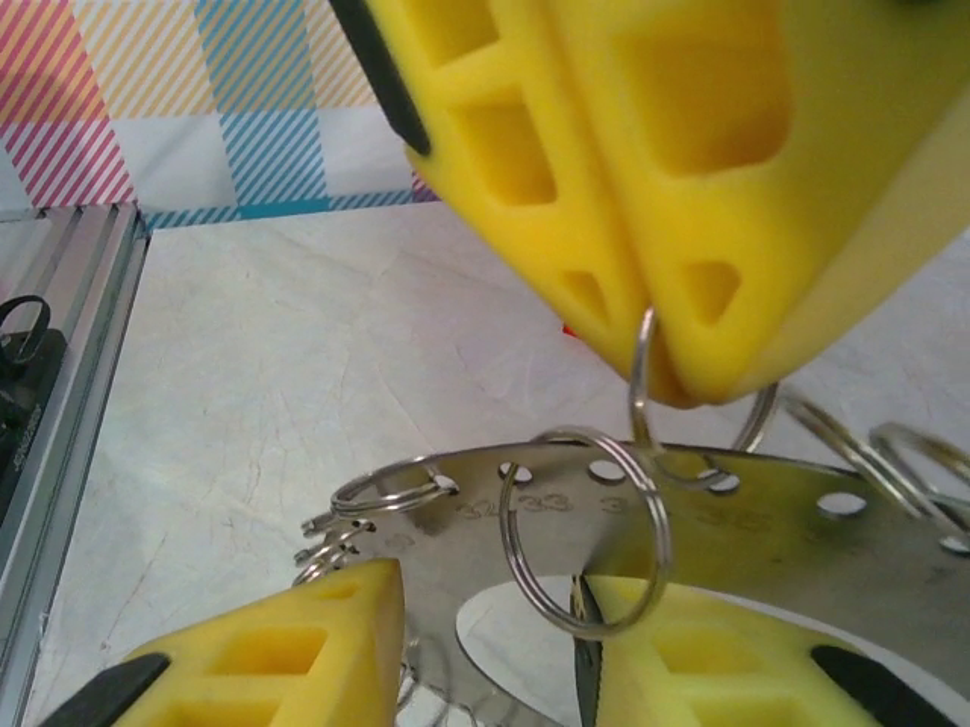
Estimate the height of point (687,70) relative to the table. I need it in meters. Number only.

0.232

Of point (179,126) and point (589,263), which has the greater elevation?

point (589,263)

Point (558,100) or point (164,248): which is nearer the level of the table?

point (164,248)

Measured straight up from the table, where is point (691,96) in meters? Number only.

0.230

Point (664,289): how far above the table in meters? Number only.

0.217

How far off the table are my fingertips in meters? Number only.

0.155

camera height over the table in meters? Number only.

0.240

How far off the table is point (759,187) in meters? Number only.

0.227

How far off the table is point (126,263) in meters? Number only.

0.000

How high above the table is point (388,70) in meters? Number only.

0.227

